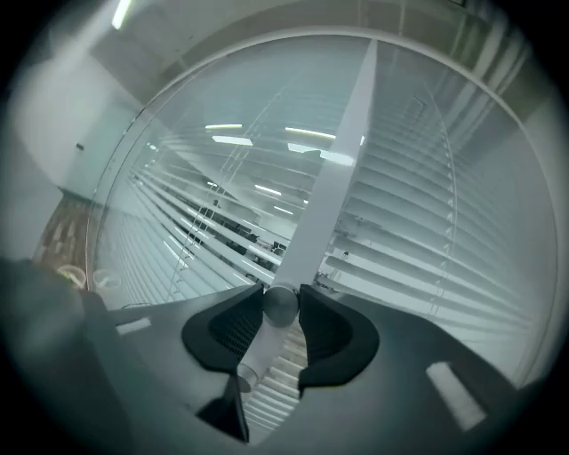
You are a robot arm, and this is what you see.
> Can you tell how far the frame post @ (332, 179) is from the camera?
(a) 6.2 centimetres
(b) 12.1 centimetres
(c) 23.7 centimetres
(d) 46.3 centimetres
(b) 12.1 centimetres
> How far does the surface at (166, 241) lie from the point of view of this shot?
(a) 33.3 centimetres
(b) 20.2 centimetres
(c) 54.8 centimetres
(b) 20.2 centimetres
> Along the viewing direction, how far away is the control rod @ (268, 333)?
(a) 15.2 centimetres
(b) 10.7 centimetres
(b) 10.7 centimetres
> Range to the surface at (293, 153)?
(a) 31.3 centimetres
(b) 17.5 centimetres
(b) 17.5 centimetres
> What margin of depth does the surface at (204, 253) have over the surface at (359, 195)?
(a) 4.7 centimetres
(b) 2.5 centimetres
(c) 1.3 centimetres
(a) 4.7 centimetres
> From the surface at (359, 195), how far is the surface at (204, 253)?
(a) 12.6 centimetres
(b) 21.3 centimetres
(b) 21.3 centimetres
